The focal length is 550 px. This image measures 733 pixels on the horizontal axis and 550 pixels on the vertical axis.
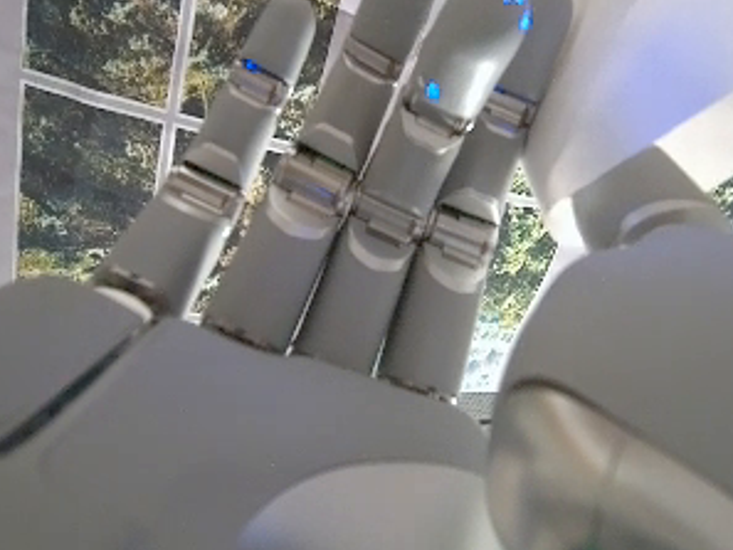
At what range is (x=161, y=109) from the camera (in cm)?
48.3

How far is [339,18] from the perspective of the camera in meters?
0.456

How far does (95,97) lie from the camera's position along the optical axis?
0.473m

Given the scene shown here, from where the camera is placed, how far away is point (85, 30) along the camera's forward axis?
1.460 ft

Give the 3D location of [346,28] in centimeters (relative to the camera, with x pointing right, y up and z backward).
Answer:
(-1.6, 19.7, -46.0)

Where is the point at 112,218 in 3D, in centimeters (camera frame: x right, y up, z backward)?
(-23.6, 5.2, -53.3)

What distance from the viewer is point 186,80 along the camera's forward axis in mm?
472

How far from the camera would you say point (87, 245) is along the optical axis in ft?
1.790

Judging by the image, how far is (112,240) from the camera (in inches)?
21.50

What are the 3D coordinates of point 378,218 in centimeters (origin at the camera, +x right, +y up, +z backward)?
(0.3, 1.0, -10.4)

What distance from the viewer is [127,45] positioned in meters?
0.453

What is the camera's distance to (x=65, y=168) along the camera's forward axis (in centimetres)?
50.4
